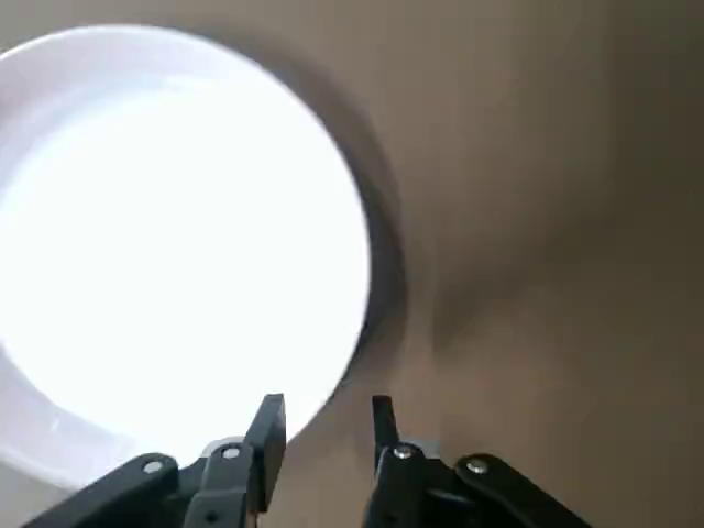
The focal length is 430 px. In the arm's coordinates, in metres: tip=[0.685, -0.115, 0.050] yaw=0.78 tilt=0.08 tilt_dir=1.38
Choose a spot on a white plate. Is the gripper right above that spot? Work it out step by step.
White plate: pixel (184, 242)
Spot straight below the gripper: (329, 392)
Offset right in the image ≈ -0.062 m
Offset up in the image ≈ 0.063 m
Image right, in the arm's axes = (cos(yaw), sin(yaw)) = (cos(0.78), sin(0.78)) = (0.711, 0.703)
Image up, in the arm's axes = (-sin(yaw), cos(yaw)) = (-0.703, 0.711)
Move = offset right * image right + offset up * image up = -0.062 * (0.711, 0.703) + 0.063 * (-0.703, 0.711) = (-0.088, 0.001) m
Target = tip + move = (0.685, -0.115) + (-0.088, 0.001) = (0.597, -0.114) m
Distance to move = sqrt((-0.088)^2 + 0.001^2) = 0.088 m
Lined up (within 0.02 m)? 0.088 >= 0.02, so no
